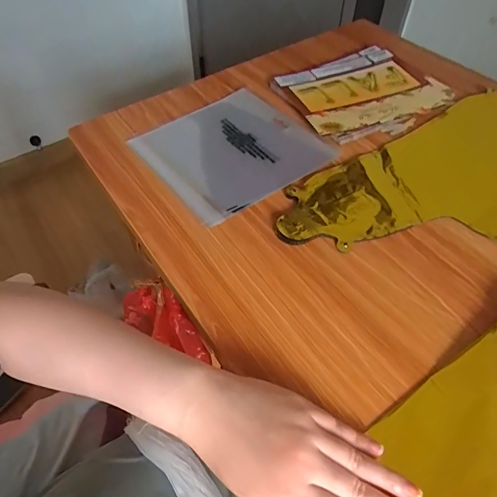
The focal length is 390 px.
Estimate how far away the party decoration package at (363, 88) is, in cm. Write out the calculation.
Endpoints: (270, 82), (454, 97)
Physical size: about 25.6 cm
Size in pixels = sqrt((454 - 270)^2 + (97 - 82)^2) = 185 px
Depth = focal length * physical size / size in pixels = 390 * 25.6 / 185 = 54.0 cm
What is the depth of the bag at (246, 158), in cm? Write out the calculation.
Endpoints: (129, 140), (337, 154)
Physical size: about 26.7 cm
Size in pixels = sqrt((337 - 129)^2 + (154 - 140)^2) = 208 px
Depth = focal length * physical size / size in pixels = 390 * 26.7 / 208 = 50.1 cm
